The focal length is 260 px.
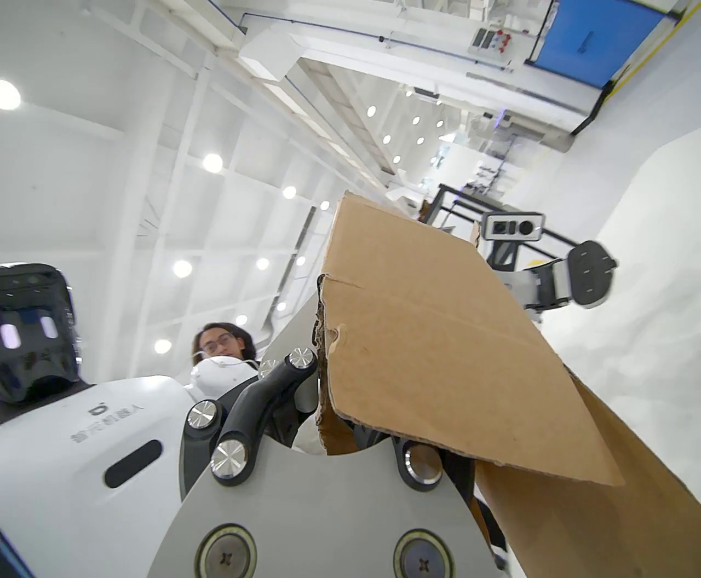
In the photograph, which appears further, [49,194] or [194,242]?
[194,242]

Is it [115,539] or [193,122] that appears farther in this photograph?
[193,122]

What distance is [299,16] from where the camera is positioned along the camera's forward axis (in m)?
2.856

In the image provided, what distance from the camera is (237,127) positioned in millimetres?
3545

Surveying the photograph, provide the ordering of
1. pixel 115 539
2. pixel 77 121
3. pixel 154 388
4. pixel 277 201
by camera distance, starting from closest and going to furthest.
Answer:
1. pixel 115 539
2. pixel 154 388
3. pixel 77 121
4. pixel 277 201

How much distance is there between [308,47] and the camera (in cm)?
311.7

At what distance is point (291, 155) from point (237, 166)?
3.289 ft

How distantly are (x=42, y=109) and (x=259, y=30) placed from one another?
7.522ft

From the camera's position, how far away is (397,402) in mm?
63

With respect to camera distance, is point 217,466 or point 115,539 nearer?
point 217,466

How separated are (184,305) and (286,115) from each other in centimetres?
321.9

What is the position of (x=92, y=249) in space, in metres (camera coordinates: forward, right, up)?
(2.828, -2.578, 0.389)

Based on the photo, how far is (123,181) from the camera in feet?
8.996

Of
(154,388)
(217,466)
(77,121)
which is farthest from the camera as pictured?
(77,121)

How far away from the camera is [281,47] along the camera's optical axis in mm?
2985

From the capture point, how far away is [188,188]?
330.6 centimetres

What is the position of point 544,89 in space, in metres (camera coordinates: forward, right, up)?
(2.795, 2.521, 2.307)

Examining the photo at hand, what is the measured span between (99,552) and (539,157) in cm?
541.9

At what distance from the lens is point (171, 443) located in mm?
335

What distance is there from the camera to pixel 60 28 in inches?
75.88

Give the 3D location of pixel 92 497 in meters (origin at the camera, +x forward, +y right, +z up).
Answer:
(0.253, -0.240, -0.215)

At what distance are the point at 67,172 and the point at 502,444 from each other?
145.31 inches

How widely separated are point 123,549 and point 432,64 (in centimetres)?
418.4
